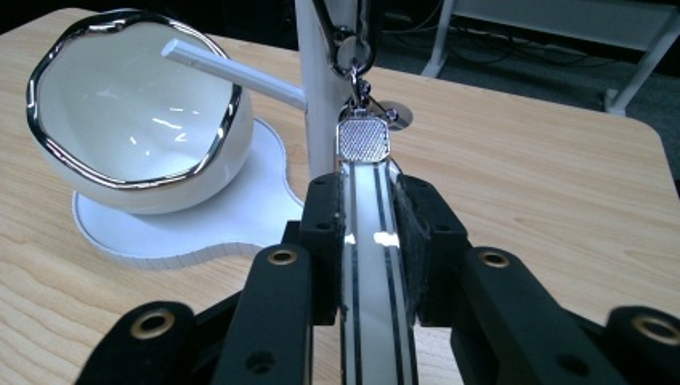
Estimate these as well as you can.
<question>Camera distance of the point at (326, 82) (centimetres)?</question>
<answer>10.7 centimetres.</answer>
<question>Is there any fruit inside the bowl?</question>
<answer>No, the bowl is empty.</answer>
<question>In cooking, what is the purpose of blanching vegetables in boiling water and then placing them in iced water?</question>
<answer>To cook them briefly and then stop the cooking.</answer>
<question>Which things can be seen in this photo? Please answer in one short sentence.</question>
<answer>A white bowl with a silver rim, a white stand, a pale strip with metal fittings, black gripper jaws and a wooden tabletop are in view.</answer>
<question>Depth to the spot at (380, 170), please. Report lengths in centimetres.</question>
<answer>10.8 centimetres.</answer>
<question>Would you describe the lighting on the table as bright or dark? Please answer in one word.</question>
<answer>Bright.</answer>
